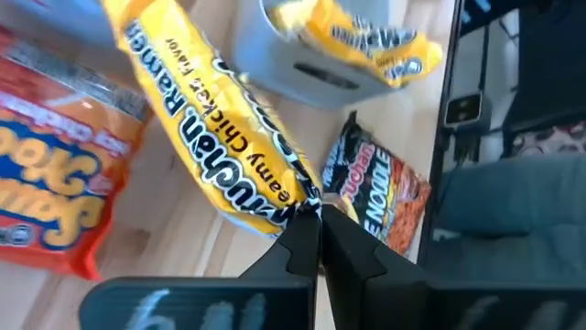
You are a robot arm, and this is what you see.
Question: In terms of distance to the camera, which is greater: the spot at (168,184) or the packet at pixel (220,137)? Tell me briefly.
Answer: The spot at (168,184) is farther.

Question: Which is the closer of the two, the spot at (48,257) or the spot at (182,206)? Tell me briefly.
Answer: The spot at (48,257) is closest.

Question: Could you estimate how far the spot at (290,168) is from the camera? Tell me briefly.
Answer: Close to 93 millimetres.

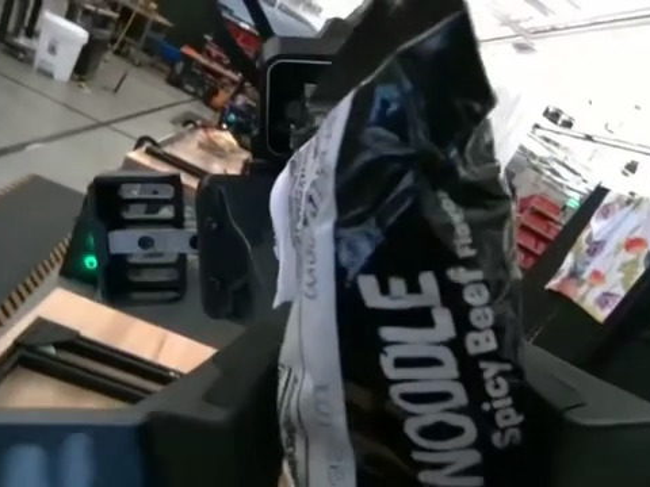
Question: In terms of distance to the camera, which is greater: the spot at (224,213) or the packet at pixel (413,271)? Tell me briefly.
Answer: The spot at (224,213) is farther.

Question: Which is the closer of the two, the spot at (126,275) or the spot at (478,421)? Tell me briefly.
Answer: The spot at (478,421) is closest.

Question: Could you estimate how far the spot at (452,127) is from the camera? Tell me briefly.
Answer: Close to 67 millimetres.

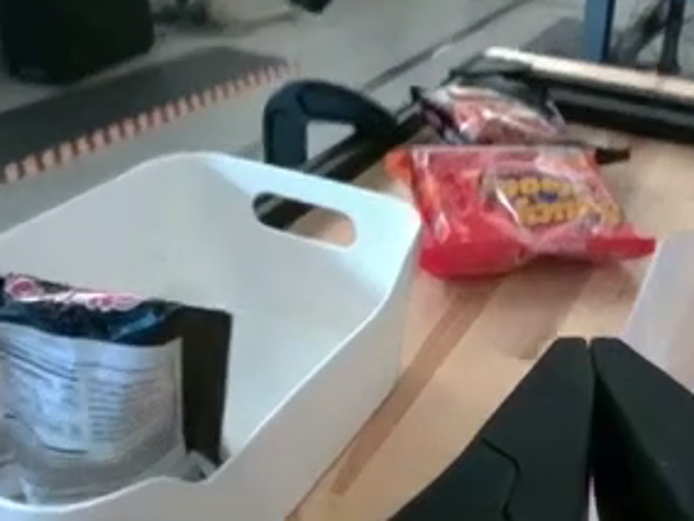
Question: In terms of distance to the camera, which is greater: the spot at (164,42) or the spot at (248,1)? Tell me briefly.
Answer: The spot at (248,1) is farther.

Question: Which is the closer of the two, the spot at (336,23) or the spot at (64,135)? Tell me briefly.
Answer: The spot at (64,135) is closest.

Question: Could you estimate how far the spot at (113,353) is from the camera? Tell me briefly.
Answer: Close to 219 millimetres.

